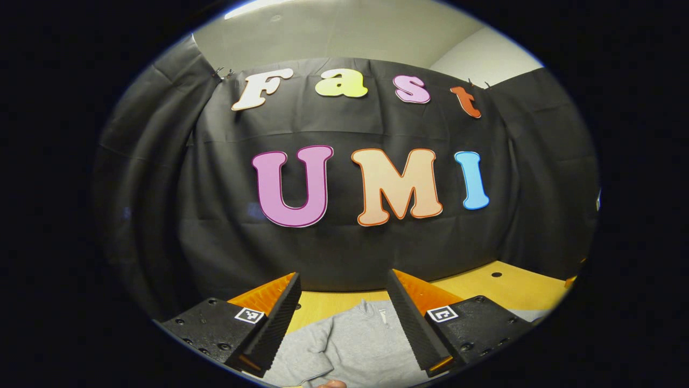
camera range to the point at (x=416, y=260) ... 59.4 centimeters
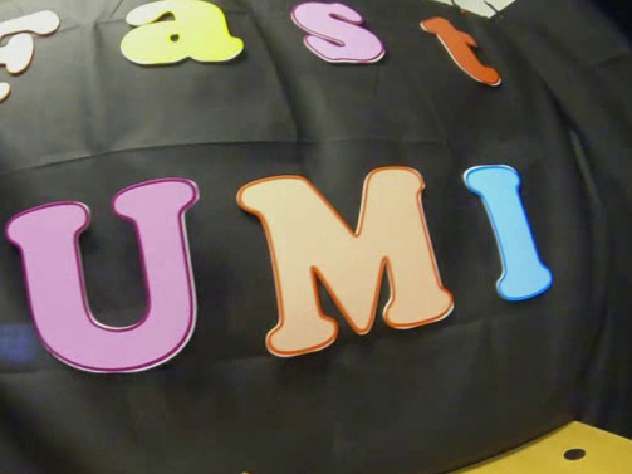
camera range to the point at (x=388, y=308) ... 64.2 centimeters
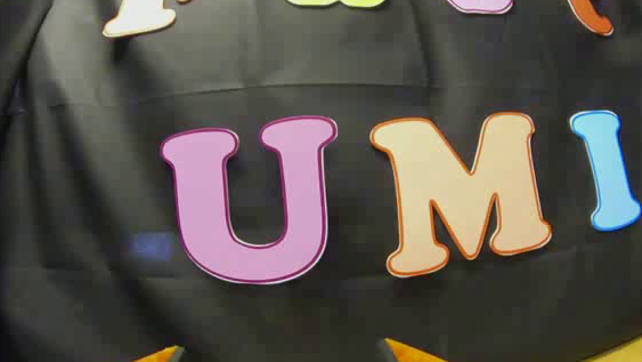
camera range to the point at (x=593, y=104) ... 64.3 centimeters
